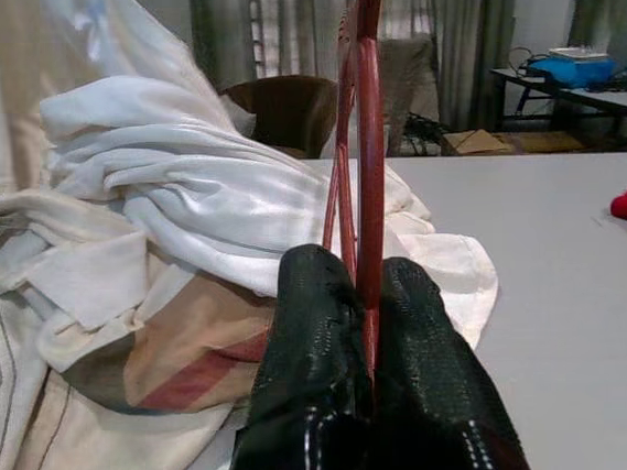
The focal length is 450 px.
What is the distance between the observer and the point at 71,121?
12.26 inches

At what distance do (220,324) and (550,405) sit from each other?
0.603ft

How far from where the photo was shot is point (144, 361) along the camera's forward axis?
22.9 cm

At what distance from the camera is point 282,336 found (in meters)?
0.07

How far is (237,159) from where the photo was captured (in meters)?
0.29

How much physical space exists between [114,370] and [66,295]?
0.05m

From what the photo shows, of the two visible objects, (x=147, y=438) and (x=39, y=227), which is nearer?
(x=147, y=438)

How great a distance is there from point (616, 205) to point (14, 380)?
1.745ft

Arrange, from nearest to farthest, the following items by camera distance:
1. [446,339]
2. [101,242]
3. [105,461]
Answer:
[446,339] → [105,461] → [101,242]

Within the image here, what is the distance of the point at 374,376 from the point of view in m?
0.07

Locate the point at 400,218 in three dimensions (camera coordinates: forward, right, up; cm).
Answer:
(44.8, 8.8, 1.6)

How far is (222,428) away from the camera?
0.23m

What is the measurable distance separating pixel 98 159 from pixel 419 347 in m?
0.30

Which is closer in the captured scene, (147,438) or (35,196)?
(147,438)

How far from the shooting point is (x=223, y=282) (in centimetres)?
26.5

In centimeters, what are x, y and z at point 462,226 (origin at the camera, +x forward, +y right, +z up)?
(46.2, 15.4, 0.9)

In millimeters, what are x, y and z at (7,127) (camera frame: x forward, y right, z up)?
(322, -217, 77)

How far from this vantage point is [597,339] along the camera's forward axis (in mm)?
289

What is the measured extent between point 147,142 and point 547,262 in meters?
0.34

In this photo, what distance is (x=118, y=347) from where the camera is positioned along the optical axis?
23.5cm

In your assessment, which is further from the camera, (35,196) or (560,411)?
(35,196)

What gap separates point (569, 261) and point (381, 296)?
14.70 inches

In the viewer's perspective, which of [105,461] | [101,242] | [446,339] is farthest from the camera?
[101,242]
